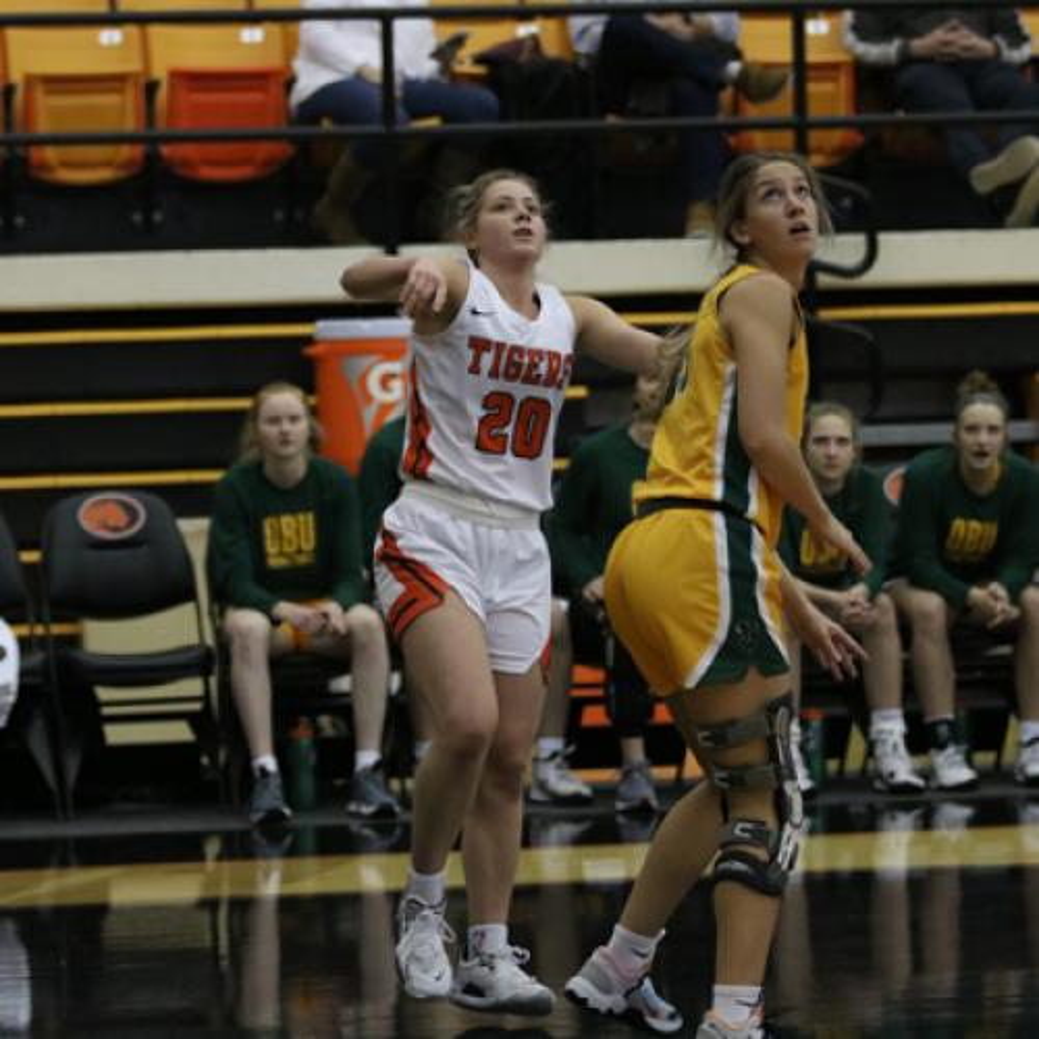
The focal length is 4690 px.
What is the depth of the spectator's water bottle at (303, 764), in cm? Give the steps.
Edge pixels: (300, 717), (303, 812)
Physical size ≈ 35.1 cm
Size in the image = √((303 − 300)² + (812 − 717)²) = 95 px
Distance from the camera = focal length × physical size / size in the image = 4690 × 35.1 / 95 = 1732.8 cm
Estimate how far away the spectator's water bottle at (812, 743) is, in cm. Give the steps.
Edge pixels: (812, 707), (813, 790)
Physical size ≈ 30.7 cm
Size in the image = √((813 − 812)² + (790 − 707)²) = 83 px
Distance from the camera = focal length × physical size / size in the image = 4690 × 30.7 / 83 = 1734.7 cm
